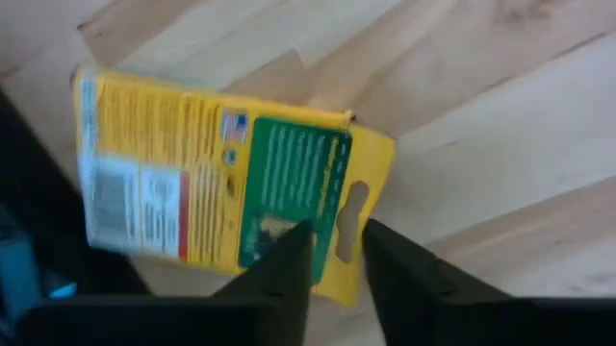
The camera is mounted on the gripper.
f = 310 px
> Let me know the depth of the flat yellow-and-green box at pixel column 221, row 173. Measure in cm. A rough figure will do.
12 cm
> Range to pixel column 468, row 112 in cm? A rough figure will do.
11 cm
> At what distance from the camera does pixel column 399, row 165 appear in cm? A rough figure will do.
12 cm
